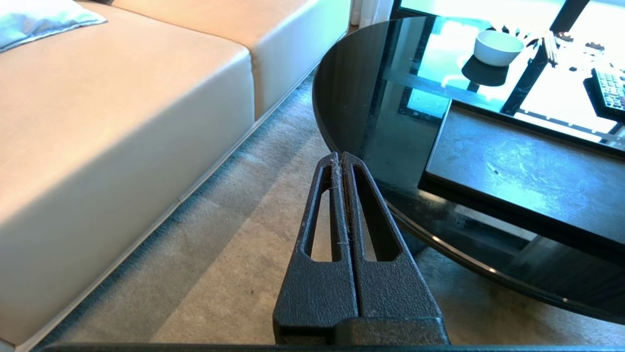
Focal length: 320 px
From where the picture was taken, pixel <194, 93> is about 715 mm away.
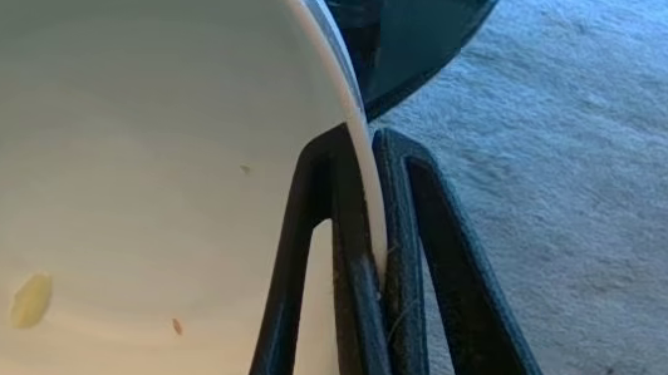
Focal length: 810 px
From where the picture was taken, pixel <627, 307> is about 975 mm away.
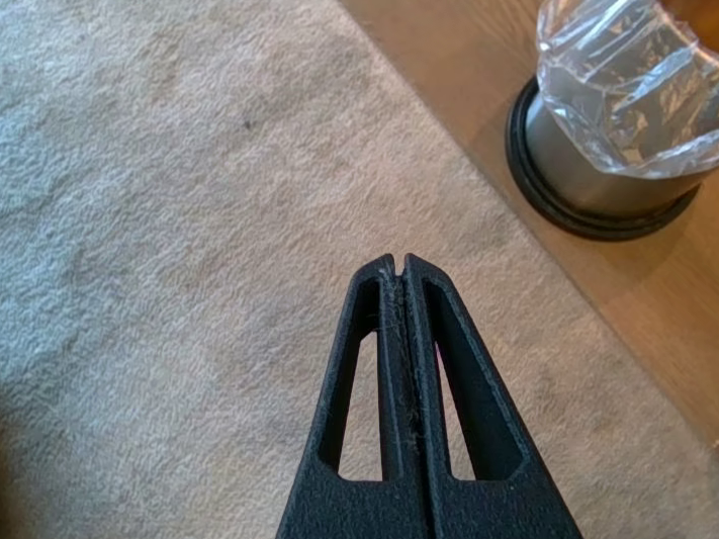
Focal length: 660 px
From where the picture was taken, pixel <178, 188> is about 750 mm away.
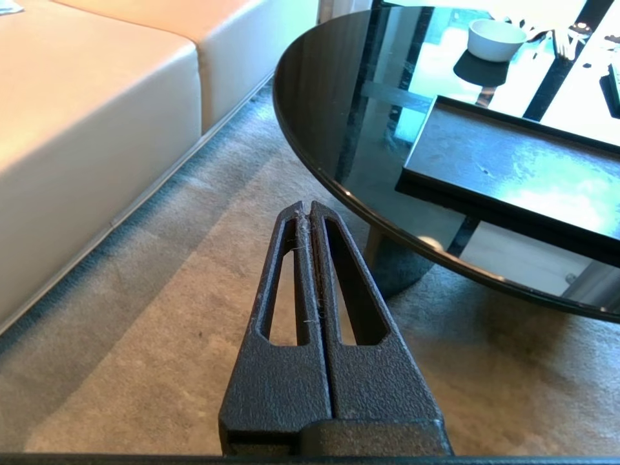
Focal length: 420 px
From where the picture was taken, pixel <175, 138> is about 998 mm away.
